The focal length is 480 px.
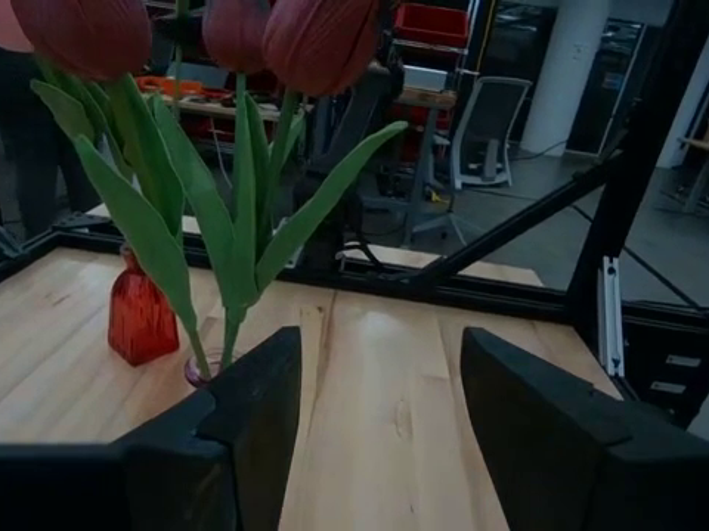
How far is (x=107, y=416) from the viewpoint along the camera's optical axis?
1.288 feet

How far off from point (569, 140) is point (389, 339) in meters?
5.172

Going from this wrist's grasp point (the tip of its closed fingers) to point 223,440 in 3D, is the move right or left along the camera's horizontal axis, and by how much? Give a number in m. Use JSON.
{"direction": "left", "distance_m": 0.024}

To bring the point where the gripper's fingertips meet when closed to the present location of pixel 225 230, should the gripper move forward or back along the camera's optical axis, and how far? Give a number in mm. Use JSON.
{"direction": "forward", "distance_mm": 122}

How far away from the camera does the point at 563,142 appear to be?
5032 mm

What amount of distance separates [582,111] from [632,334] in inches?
196.08

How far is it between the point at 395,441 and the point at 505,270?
46.8cm

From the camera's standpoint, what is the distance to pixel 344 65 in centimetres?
15.2

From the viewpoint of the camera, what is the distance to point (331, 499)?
35.4 cm

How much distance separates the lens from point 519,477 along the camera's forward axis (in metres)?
0.080

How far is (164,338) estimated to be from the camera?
470mm

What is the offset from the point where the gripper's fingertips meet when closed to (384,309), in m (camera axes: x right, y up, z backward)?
(0.032, -0.038, -0.527)

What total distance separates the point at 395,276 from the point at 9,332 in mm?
455

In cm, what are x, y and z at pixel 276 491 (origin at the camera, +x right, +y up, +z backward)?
(-1.4, -3.9, -8.2)

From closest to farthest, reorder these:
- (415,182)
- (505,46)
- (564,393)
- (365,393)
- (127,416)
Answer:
(564,393) → (127,416) → (365,393) → (415,182) → (505,46)

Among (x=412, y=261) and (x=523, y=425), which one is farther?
(x=412, y=261)

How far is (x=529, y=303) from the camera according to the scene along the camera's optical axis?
2.220 feet

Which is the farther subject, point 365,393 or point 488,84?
point 488,84

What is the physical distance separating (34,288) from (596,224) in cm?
70.1

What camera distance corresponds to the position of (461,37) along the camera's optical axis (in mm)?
3575

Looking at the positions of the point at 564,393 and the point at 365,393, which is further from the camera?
the point at 365,393

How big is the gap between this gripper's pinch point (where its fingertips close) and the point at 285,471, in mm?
35

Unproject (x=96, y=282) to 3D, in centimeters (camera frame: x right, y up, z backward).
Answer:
(-32.2, -2.1, -58.6)

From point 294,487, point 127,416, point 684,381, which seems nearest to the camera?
point 294,487

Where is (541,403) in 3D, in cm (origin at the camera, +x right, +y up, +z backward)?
(2.8, -2.1, -7.3)

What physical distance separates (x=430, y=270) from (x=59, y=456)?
63.8 cm

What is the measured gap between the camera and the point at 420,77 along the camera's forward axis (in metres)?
2.609
